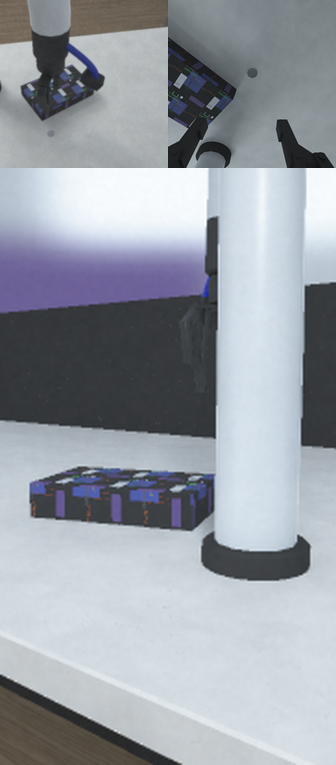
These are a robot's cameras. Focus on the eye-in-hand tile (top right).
Looking at the image, how far left or right of the fingertips is the box at (194, 88)? Answer in cm. Use signs: + is right.

-9.1

Please estimate how far the coin at (252, 73) lies ahead of the gripper tips along its pointing axis. Answer in cm.

13.1

Distance the end effector must still advance to draw level with the box at (194, 88)? Answer in cm.

9.6

My fingers vs the coin at (252, 73): how far apart, left to right? Answer in cm. Use signs: + is right.

+0.8

